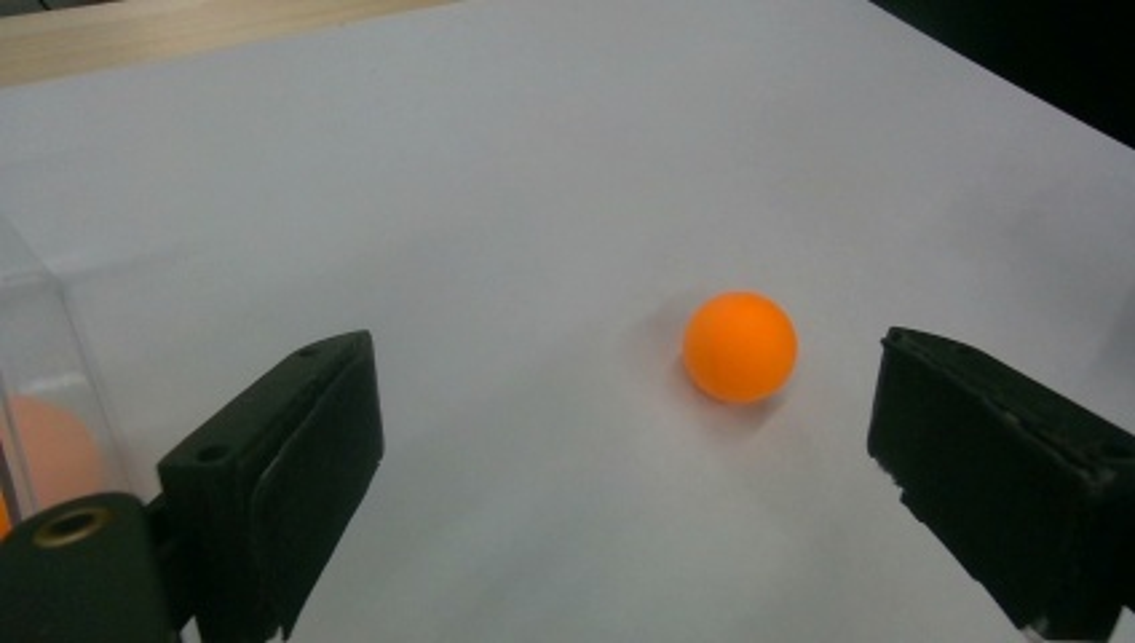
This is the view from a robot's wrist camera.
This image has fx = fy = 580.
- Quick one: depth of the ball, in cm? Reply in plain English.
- From the viewpoint of this photo, the ball is 19.6 cm away.
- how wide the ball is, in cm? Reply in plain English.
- Side to side, the width of the ball is about 3.8 cm.
